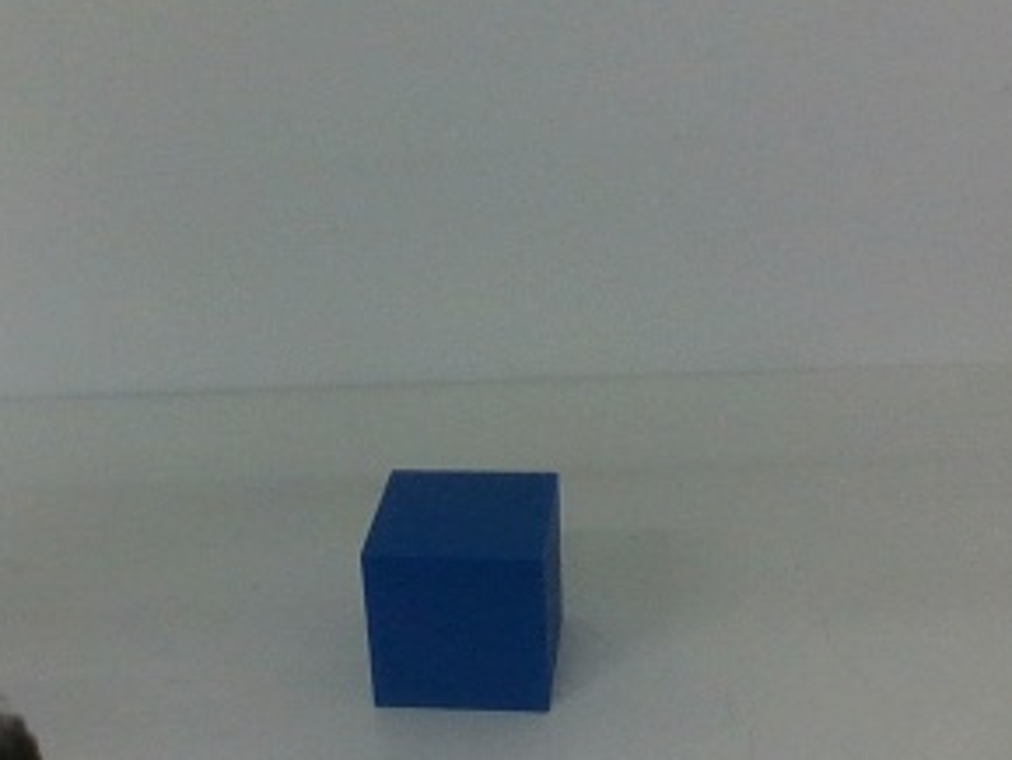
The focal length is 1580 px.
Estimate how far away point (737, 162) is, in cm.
61.3
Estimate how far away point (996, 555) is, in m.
0.509
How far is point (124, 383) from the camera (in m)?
0.666
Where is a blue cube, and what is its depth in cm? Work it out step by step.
Pixel: (460, 551)
Edges: (460, 474), (460, 705)
Apparent size = 705 - 474 = 231 px
True size ≈ 6.5 cm
Depth = focal length * true size / apparent size = 1580 * 6.5 / 231 = 44.5 cm
